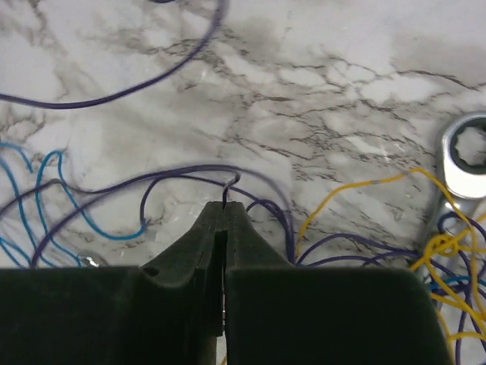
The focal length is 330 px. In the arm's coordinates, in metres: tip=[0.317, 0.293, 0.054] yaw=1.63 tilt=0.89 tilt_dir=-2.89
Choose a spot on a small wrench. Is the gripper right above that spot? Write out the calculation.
Small wrench: at (468, 182)
Where the gripper would land: (242, 201)
Gap right in the picture ~ 0.109 m
Gap up in the picture ~ 0.012 m
Picture right, in the arm's axes = (cos(yaw), sin(yaw)) = (cos(1.63), sin(1.63)) = (-0.059, 0.998)
Picture up, in the arm's axes = (-sin(yaw), cos(yaw)) = (-0.998, -0.059)
Move = gap right * picture right + gap up * picture up = 0.109 * (-0.059, 0.998) + 0.012 * (-0.998, -0.059) = (-0.018, 0.108) m
Goal = tip + move = (0.317, 0.293) + (-0.018, 0.108) = (0.299, 0.401) m
Length of the move = sqrt((-0.018)**2 + 0.108**2) = 0.109 m
Lined up (within 0.02 m)? 0.109 >= 0.02, so no
